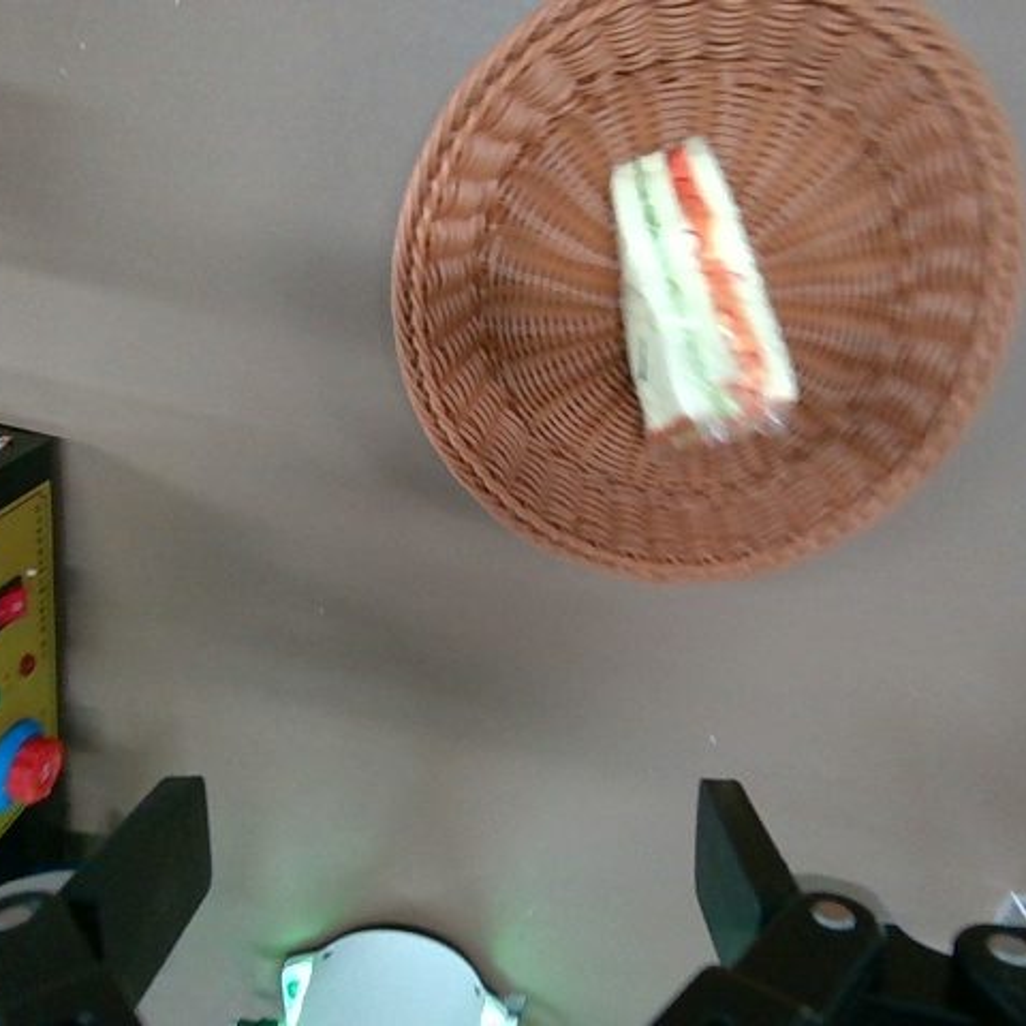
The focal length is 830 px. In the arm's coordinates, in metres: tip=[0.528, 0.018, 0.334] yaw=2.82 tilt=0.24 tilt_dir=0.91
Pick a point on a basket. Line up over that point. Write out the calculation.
Basket: pixel (849, 118)
Going straight down, the gripper lands at: (542, 397)
Error right in the image ≈ 0.146 m
Error up in the image ≈ 0.137 m
Image right, in the arm's axes = (cos(yaw), sin(yaw)) = (cos(2.82), sin(2.82)) = (-0.949, 0.316)
Image up, in the arm's axes = (-sin(yaw), cos(yaw)) = (-0.316, -0.949)
Move = error right * image right + error up * image up = 0.146 * (-0.949, 0.316) + 0.137 * (-0.316, -0.949) = (-0.182, -0.084) m
Goal = tip + move = (0.528, 0.018) + (-0.182, -0.084) = (0.346, -0.066) m
Distance to move = sqrt((-0.182)^2 + (-0.084)^2) = 0.200 m
Lined up to begin with (within 0.02 m)? 0.200 >= 0.02, so no
